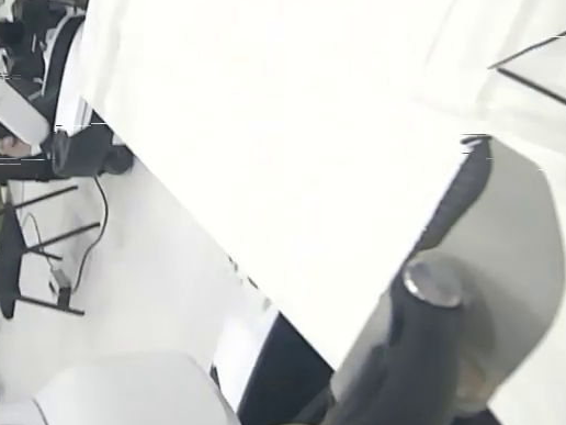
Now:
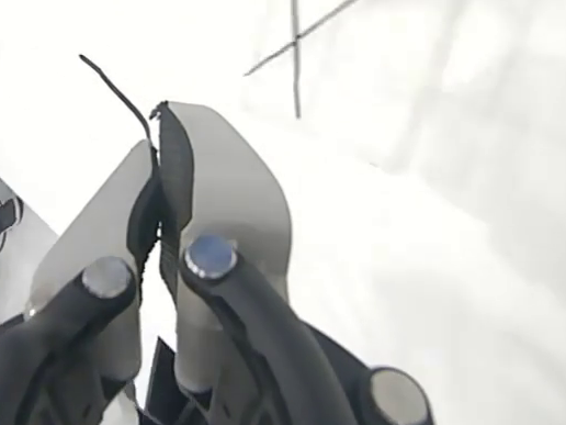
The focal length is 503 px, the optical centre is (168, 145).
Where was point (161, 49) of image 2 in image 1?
[372, 33]
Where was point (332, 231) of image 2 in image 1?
out of view
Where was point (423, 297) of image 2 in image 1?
out of view
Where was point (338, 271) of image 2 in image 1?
out of view
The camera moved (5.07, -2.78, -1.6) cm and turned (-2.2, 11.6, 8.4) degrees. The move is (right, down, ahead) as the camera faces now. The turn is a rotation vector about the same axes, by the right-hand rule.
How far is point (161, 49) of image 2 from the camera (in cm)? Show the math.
In image 1: (372, 33)
Lens distortion: small
Corrected for the turn = (372, 33) rotated by (2.2, -11.6, -8.4) degrees = (244, -1)
Disparity in x = 244 - 161 = 83 px
Pixels from centre = 244 - 168 = 76 px
Depth = (focal length * move right - pixels from centre * move ahead) / disparity = (503 * 5.07 - 76 * (-1.6)) / 83 = (2550.21 - (-121.6)) / 83 = 2671.81 / 83 = 32.2 cm
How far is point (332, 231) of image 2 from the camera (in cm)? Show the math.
In image 1: out of view, so can't triangulate
Depth by eye ≈ 23.3 cm
